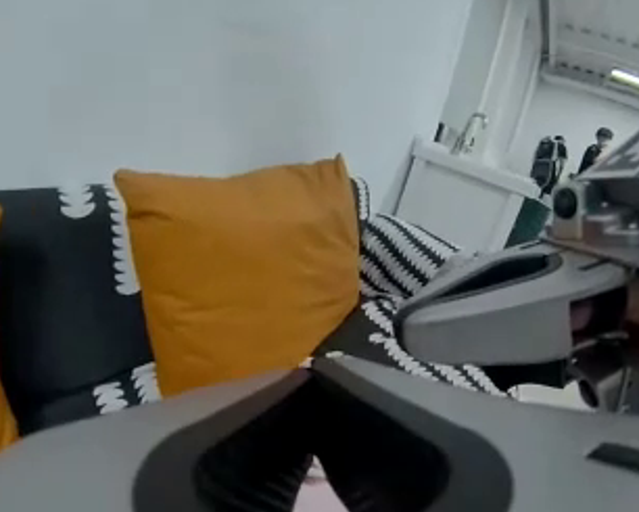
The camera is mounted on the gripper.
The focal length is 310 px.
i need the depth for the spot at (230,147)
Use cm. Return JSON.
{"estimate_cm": 61.1}

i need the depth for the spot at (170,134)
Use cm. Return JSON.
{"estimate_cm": 50.5}

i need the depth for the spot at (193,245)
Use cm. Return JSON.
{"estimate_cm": 36.9}

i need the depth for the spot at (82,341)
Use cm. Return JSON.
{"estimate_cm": 40.0}

